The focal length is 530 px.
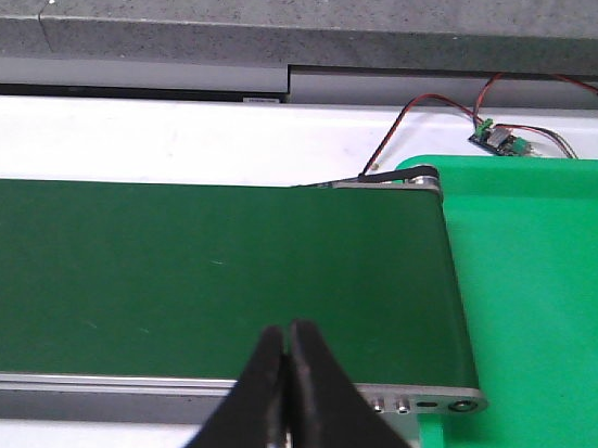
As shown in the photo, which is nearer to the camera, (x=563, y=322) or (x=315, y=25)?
(x=563, y=322)

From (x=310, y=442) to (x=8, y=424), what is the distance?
34.2 centimetres

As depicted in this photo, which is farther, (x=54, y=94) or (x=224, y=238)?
(x=54, y=94)

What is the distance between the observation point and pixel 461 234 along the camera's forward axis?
1.476 ft

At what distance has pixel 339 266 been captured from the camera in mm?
348

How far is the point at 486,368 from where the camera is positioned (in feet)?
1.218

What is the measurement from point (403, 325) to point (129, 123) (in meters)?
0.354

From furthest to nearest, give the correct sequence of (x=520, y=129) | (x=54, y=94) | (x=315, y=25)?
1. (x=54, y=94)
2. (x=520, y=129)
3. (x=315, y=25)

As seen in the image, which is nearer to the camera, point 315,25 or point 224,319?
point 224,319

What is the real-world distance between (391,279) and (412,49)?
252mm

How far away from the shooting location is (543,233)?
45.1 cm

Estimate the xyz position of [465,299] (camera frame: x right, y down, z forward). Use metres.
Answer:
(0.125, 0.057, 0.408)

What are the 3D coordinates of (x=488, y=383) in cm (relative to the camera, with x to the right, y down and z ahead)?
(12.7, 10.7, 36.4)

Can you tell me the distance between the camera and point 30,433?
1.111ft

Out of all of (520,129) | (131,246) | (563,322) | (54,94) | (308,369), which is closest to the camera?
(308,369)

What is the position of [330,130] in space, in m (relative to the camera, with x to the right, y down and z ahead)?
(0.031, -0.093, 0.535)

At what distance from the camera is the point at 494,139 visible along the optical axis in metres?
0.517

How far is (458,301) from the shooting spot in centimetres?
33.4

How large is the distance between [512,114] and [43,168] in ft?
1.519

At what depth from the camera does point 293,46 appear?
0.494m

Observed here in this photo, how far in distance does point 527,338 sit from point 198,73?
386mm

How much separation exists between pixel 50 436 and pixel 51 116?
326mm

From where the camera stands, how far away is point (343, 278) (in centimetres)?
34.2
